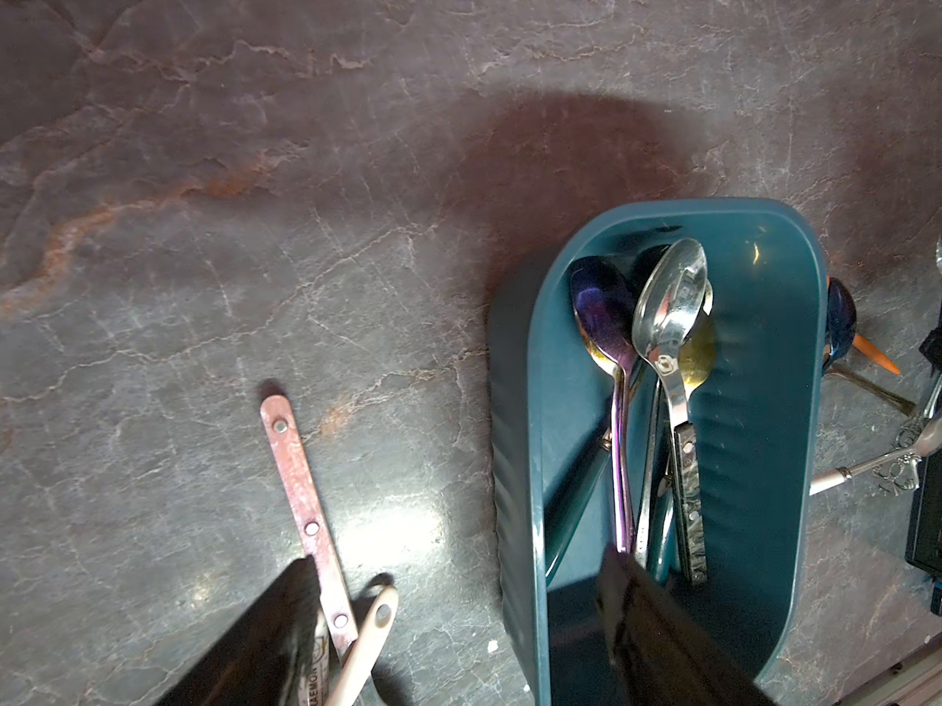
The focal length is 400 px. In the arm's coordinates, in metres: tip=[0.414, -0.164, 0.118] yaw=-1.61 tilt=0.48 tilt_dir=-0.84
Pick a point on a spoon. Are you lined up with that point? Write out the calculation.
Spoon: at (601, 292)
Going straight down, the gripper lands at: (385, 433)
Error right in the image ~ 0.114 m
Error up in the image ~ 0.063 m
Image right, in the arm's axes = (cos(yaw), sin(yaw)) = (cos(-1.61), sin(-1.61)) = (-0.039, -0.999)
Image up, in the arm's axes = (-sin(yaw), cos(yaw)) = (0.999, -0.039)
Move = error right * image right + error up * image up = 0.114 * (-0.039, -0.999) + 0.063 * (0.999, -0.039) = (0.058, -0.116) m
Goal = tip + move = (0.414, -0.164) + (0.058, -0.116) = (0.472, -0.280) m
Length of the move = sqrt(0.058**2 + (-0.116)**2) = 0.130 m
Lined up (within 0.02 m)? 0.130 >= 0.02, so no
